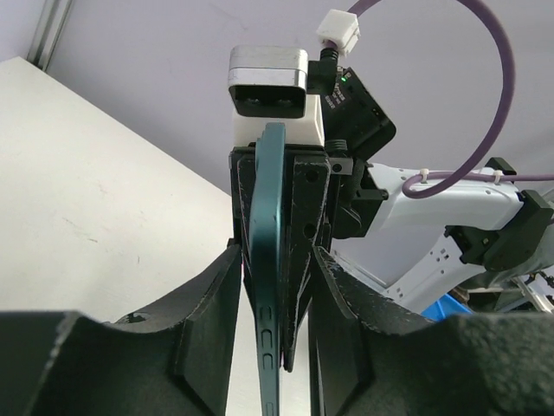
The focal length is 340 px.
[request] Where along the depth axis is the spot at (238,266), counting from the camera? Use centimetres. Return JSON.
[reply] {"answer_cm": 13.6}
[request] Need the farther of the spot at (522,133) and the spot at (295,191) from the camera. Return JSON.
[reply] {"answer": "spot at (522,133)"}
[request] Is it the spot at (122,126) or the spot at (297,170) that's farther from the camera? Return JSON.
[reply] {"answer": "spot at (122,126)"}
